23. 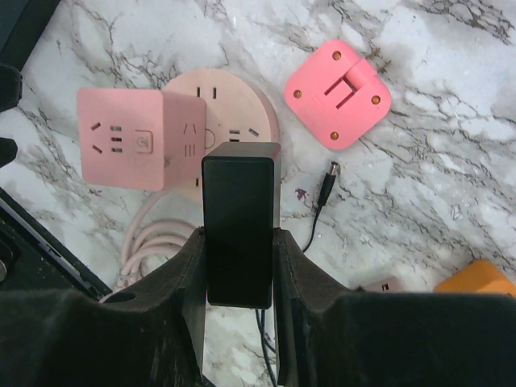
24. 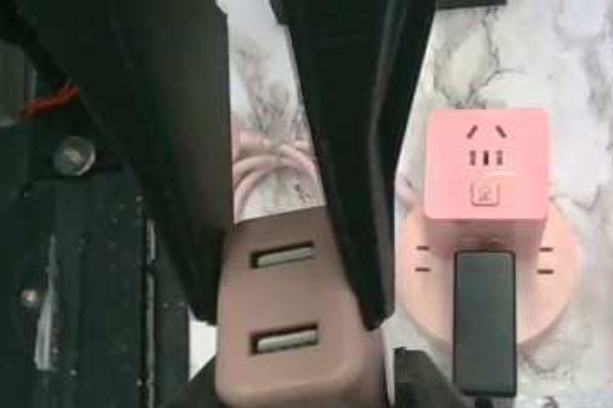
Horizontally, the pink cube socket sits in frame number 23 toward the left.
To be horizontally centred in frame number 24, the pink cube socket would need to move left.
